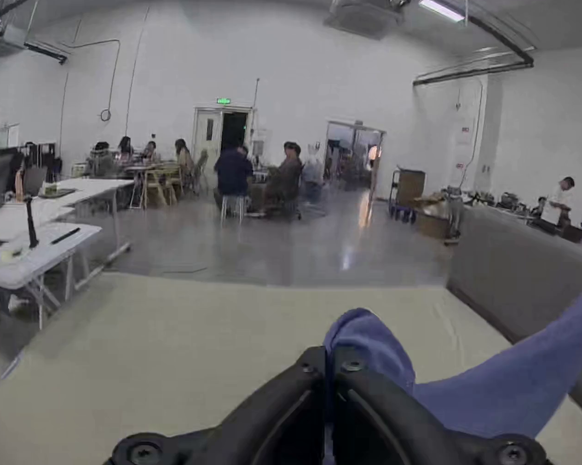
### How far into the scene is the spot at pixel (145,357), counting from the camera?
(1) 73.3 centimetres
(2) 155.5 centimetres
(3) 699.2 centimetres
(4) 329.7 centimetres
1

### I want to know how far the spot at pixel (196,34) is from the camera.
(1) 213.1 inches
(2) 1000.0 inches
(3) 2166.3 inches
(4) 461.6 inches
1

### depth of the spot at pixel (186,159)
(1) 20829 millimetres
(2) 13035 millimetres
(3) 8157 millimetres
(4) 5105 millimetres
4

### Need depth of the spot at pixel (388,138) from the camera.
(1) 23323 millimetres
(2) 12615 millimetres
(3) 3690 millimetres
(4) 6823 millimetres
4

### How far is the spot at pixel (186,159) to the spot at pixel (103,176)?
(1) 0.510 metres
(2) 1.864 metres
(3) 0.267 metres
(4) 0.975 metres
2

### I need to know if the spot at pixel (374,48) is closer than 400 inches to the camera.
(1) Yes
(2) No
1

